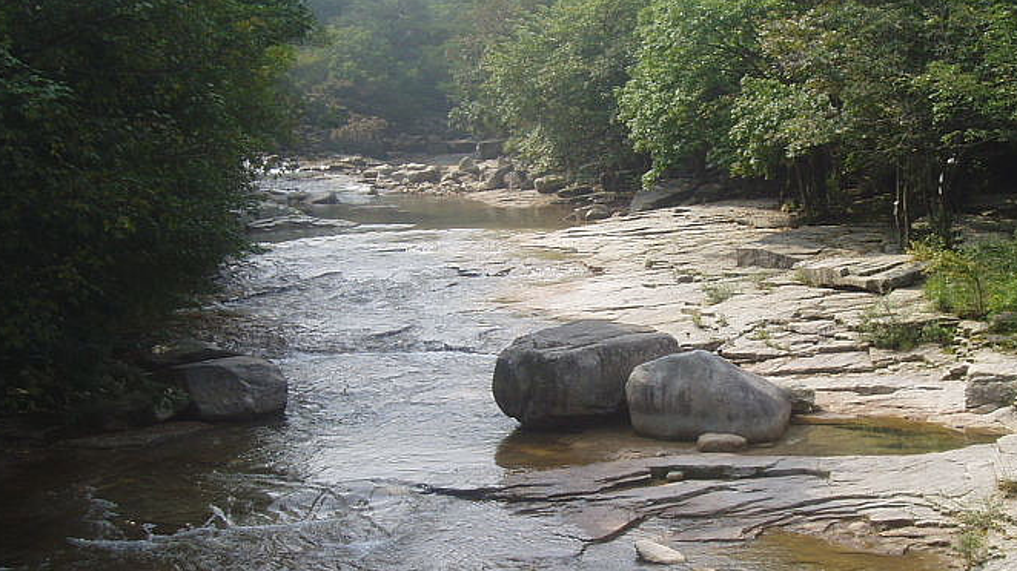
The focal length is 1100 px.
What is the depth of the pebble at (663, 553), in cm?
864.8
